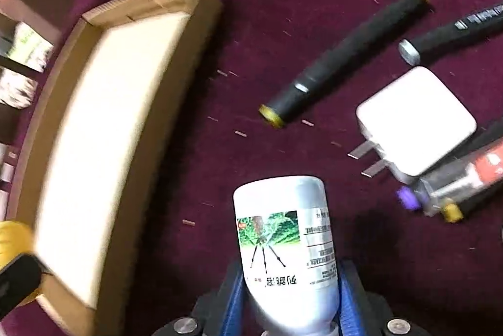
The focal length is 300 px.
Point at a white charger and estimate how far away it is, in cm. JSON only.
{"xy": [418, 120], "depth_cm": 13.7}
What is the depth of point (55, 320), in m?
0.222
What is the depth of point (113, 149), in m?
0.231
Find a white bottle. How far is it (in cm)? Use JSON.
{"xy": [287, 245], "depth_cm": 9.3}
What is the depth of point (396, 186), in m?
0.158
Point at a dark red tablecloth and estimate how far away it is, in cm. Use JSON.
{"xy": [305, 19], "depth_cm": 19.7}
